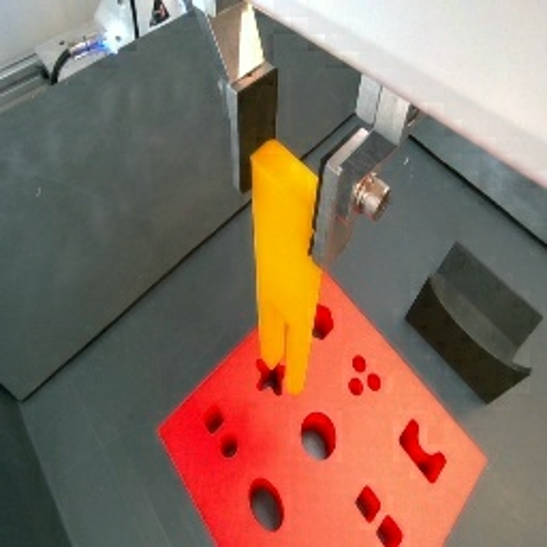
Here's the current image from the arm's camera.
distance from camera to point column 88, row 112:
0.385 m
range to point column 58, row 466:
0.357 m
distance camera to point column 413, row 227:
0.507 m
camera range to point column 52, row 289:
0.383 m
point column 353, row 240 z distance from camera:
0.494 m
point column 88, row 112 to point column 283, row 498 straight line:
0.378 m
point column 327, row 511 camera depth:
0.302 m
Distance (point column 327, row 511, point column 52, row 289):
0.347 m
